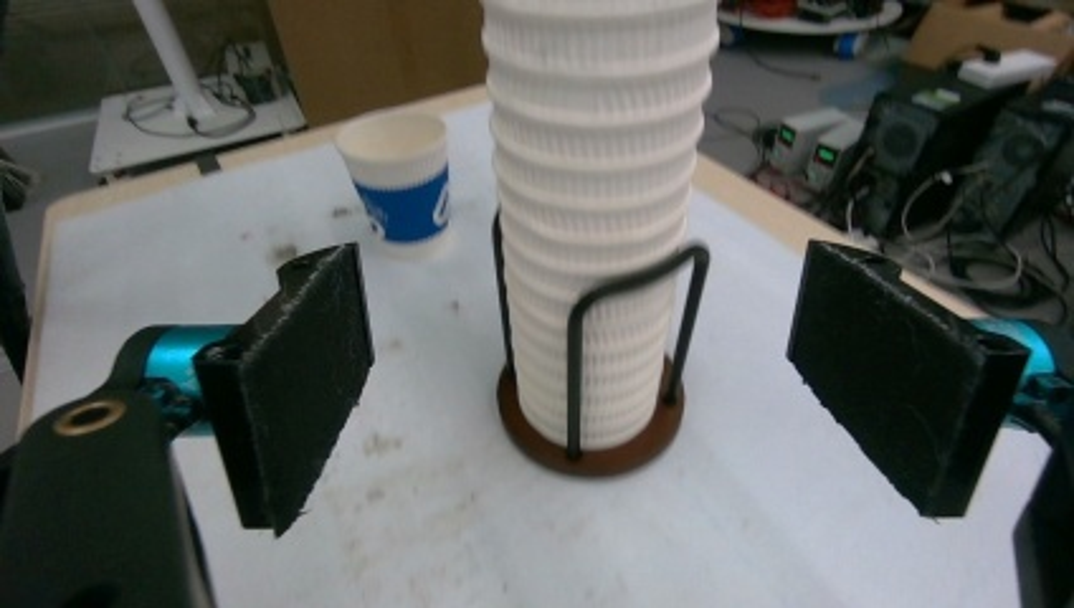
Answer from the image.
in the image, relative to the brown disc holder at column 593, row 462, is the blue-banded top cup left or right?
left

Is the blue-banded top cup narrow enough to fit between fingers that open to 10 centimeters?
yes

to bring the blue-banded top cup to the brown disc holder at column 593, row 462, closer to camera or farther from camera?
closer

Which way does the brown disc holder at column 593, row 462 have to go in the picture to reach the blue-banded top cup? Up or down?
up

